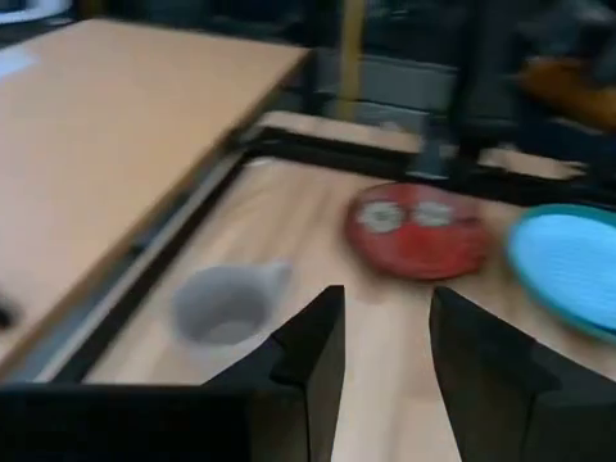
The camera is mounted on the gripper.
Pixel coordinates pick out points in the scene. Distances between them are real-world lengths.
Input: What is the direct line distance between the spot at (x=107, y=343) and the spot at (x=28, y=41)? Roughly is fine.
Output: 112 cm
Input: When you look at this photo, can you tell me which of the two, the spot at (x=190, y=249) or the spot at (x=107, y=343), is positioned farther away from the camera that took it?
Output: the spot at (x=190, y=249)
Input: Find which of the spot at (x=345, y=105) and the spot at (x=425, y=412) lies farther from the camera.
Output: the spot at (x=345, y=105)
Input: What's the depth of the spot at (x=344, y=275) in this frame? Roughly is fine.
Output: 55 cm
